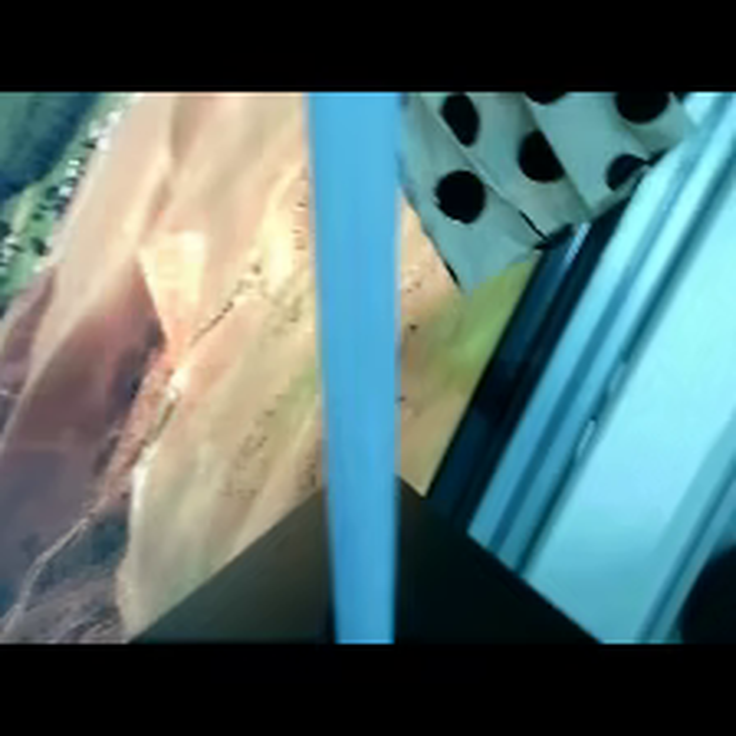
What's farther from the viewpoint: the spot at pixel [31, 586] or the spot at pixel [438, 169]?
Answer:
the spot at pixel [31, 586]
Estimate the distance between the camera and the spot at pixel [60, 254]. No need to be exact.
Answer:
17 inches
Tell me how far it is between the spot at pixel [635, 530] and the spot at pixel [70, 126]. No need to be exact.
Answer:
15 inches
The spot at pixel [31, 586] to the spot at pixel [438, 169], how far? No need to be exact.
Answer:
13 inches
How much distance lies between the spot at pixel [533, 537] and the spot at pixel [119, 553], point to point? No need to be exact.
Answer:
9 inches
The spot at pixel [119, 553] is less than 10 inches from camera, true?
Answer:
nope
